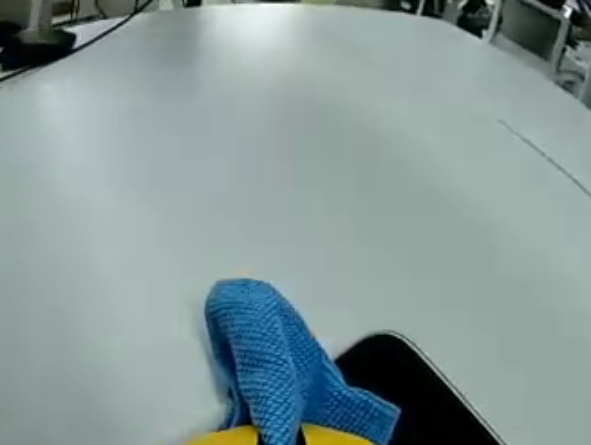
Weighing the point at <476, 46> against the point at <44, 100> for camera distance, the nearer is the point at <44, 100>.
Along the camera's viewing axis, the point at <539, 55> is 58.7 inches out.
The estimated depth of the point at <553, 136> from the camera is 17.6 inches.
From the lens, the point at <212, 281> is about 6.6 inches away.
